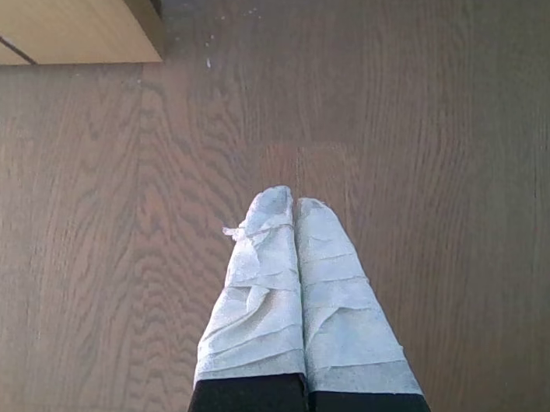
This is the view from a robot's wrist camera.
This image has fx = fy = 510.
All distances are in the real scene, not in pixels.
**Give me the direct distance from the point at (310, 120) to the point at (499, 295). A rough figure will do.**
12 inches

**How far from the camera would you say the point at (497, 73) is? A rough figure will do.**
25 inches

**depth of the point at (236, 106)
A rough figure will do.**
25 inches

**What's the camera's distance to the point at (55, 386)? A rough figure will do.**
23 inches

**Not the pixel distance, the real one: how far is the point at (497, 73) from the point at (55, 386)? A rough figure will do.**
26 inches

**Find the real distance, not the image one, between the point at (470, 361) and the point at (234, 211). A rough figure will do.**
13 inches

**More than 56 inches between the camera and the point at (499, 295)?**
No

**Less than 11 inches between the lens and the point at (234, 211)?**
No

